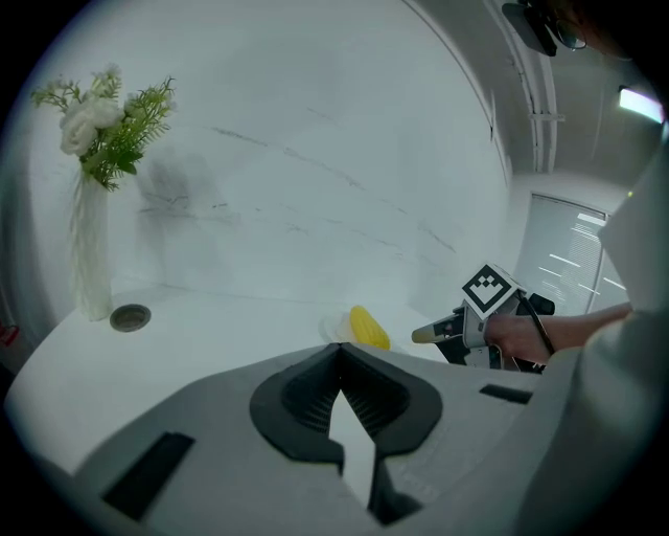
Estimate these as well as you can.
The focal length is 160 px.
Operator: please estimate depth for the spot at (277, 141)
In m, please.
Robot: approximately 0.248 m
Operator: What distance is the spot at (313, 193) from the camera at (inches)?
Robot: approximately 12.6 in
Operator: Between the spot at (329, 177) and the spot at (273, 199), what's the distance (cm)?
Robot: approximately 13.3 cm
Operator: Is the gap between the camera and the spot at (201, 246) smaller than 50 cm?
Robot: yes
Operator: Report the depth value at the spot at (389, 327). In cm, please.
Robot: approximately 41.4 cm
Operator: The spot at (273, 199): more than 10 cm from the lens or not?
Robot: yes
